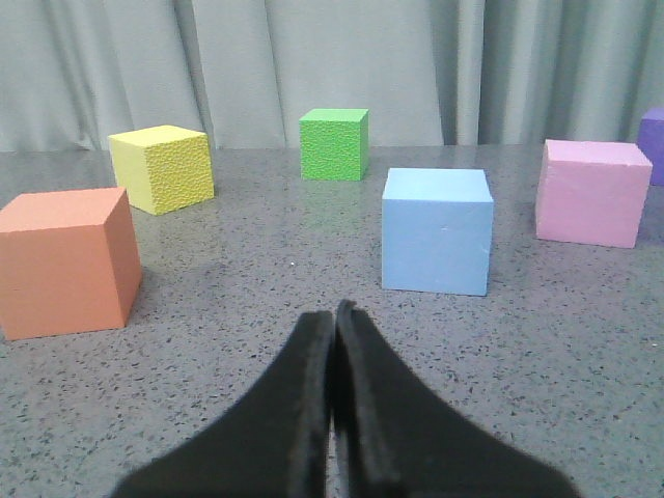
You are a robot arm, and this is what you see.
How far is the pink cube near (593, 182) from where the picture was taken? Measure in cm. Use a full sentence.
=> The camera sees the pink cube near (593, 182) at a depth of 34.4 cm.
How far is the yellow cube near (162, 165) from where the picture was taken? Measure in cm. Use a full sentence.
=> The camera sees the yellow cube near (162, 165) at a depth of 42.6 cm.
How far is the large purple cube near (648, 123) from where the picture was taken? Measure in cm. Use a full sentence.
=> The camera sees the large purple cube near (648, 123) at a depth of 46.1 cm.
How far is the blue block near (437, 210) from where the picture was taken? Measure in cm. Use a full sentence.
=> The camera sees the blue block near (437, 210) at a depth of 28.6 cm.
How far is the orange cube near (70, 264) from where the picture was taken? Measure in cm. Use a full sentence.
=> The camera sees the orange cube near (70, 264) at a depth of 26.2 cm.
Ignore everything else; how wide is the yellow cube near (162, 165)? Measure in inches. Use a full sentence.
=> The physical width of the yellow cube near (162, 165) comes out to 3.3 in.
